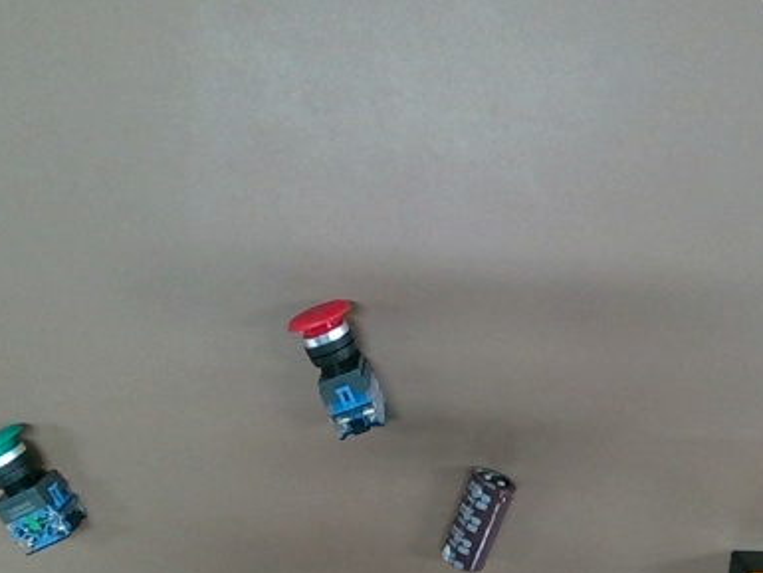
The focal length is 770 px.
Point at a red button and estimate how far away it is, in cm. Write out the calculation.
Position in the image: (316, 322)
Edges: (291, 331), (350, 307)
Apparent size = √((350 - 291)² + (331 - 307)²) = 64 px
Actual size ≈ 3.7 cm
Depth = focal length × actual size / apparent size = 770 × 3.7 / 64 = 44.5 cm
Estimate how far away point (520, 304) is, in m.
0.478
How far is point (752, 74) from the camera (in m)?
0.445
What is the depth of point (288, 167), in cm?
45.8
